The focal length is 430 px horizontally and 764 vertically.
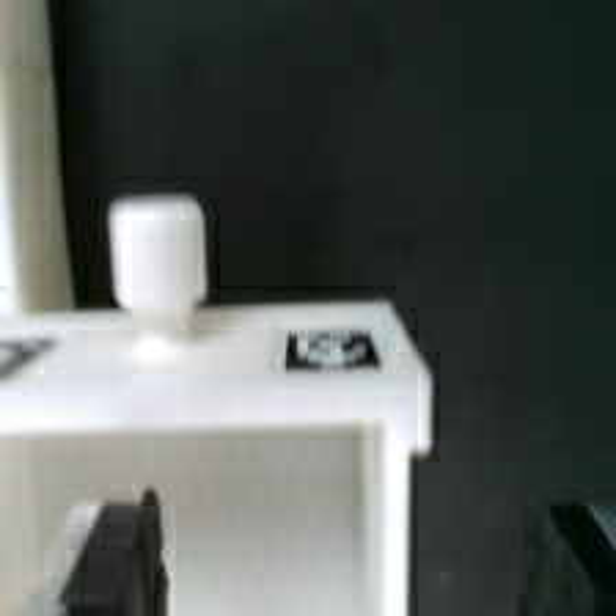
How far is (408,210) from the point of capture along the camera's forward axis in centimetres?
15.9

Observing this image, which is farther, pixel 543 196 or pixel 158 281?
pixel 543 196

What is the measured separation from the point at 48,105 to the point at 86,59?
1.6 centimetres

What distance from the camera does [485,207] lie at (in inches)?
6.27

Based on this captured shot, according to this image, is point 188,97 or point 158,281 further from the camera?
point 188,97

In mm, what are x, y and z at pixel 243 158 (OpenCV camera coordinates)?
(-25, -29, 155)

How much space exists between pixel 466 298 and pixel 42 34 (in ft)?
0.520

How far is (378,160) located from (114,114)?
9.3 centimetres

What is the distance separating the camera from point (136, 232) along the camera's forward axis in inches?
3.59

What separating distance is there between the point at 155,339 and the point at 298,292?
0.237 feet

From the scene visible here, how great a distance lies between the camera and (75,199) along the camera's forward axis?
0.156 meters

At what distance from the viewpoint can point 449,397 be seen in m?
0.170

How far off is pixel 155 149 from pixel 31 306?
4.9 centimetres

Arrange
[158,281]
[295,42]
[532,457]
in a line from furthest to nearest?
[532,457]
[295,42]
[158,281]

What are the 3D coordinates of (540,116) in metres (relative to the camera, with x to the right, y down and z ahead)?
(0.081, -0.037, 0.155)

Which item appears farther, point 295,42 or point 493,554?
point 493,554

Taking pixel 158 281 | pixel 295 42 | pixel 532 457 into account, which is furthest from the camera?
pixel 532 457

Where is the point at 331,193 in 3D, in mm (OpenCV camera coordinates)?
(7, -22, 157)

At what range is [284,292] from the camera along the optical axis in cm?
16.2

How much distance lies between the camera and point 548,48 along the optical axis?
15.1cm

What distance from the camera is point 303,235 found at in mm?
159

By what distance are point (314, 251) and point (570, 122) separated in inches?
3.73

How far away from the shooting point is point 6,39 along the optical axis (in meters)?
0.139
